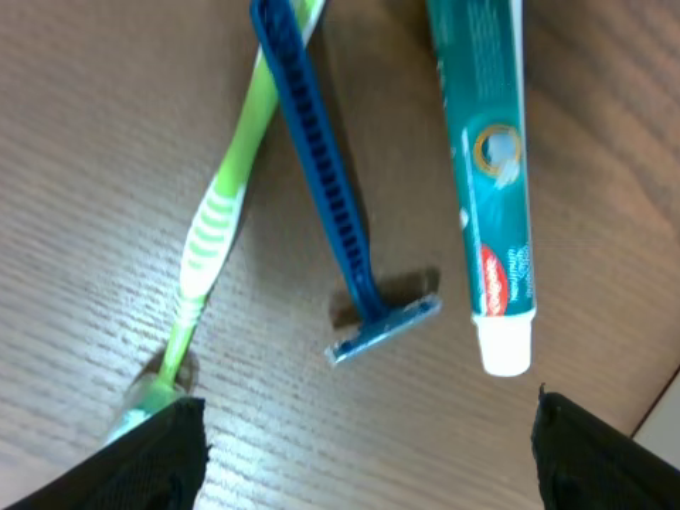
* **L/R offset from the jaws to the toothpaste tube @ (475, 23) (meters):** right by 0.035
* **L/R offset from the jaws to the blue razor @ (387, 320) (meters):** right by 0.010
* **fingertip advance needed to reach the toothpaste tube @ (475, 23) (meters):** 0.084
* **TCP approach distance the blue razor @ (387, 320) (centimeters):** 6.5
